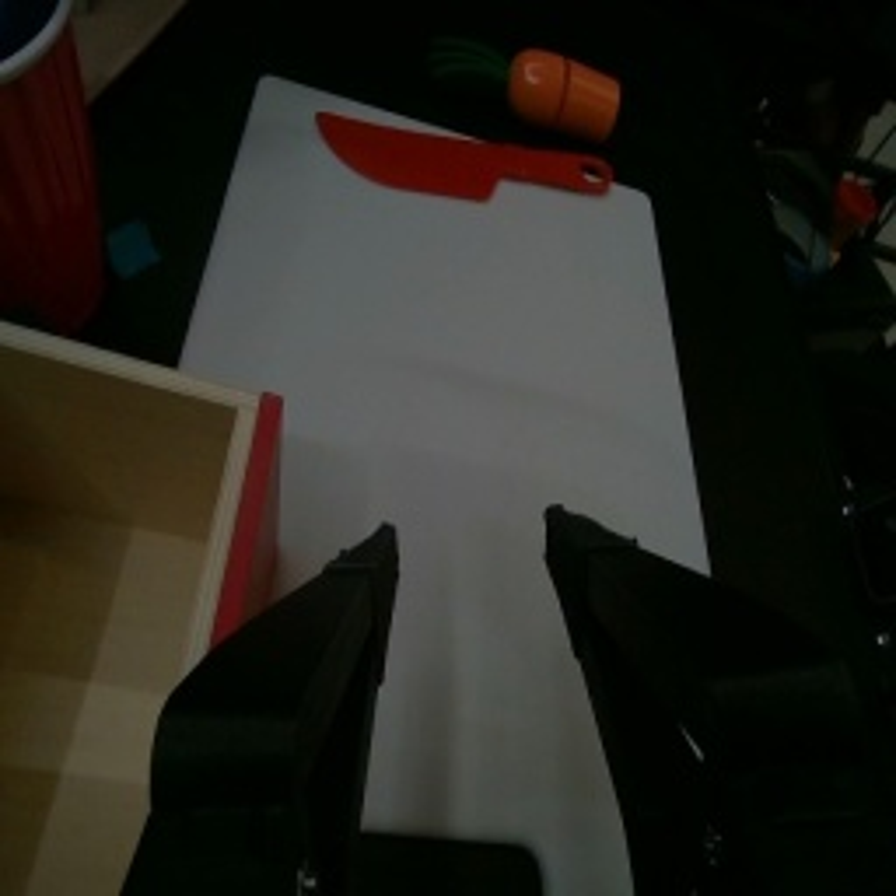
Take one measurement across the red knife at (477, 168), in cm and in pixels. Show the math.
Actual size ~ 17.6 cm
Opposite edges: (329, 144), (606, 189)
Apparent size = sqrt((606 - 329)**2 + (189 - 144)**2) = 281 px
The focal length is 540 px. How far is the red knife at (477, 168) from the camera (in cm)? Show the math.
Depth = focal length * actual size / apparent size = 540 * 17.6 / 281 = 33.8 cm
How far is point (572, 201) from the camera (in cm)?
34.4
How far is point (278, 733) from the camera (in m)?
0.071
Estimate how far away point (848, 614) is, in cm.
27.9
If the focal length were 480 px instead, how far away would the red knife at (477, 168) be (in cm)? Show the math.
Depth = focal length * actual size / apparent size = 480 * 17.6 / 281 = 30.1 cm
